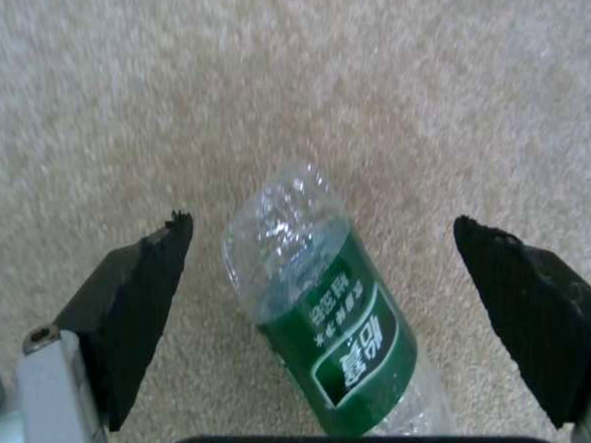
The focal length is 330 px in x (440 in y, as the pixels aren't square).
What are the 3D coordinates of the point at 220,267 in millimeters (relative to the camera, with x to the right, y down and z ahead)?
(-42, 20, 184)

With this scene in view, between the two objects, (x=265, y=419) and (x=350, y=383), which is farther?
(x=265, y=419)

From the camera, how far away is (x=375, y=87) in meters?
0.225

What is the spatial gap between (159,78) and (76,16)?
0.156ft

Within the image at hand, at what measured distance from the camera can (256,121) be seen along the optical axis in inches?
7.83

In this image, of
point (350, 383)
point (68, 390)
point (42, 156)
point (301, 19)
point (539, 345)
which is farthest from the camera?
point (301, 19)

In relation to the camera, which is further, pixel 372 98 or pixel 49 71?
pixel 372 98

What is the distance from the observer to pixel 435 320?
0.218 m

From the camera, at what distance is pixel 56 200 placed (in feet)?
0.544

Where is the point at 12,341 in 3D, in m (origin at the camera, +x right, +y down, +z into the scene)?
(-0.136, 0.043, 0.155)

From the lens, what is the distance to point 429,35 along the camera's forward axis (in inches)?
9.53

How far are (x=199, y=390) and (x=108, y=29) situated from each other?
15.9 cm

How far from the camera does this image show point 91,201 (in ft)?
0.558

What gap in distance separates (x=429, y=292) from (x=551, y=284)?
14.3cm

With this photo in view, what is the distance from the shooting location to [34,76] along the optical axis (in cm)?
17.0

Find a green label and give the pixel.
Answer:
(324, 312)

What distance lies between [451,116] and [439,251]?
78 mm

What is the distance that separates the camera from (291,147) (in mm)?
203
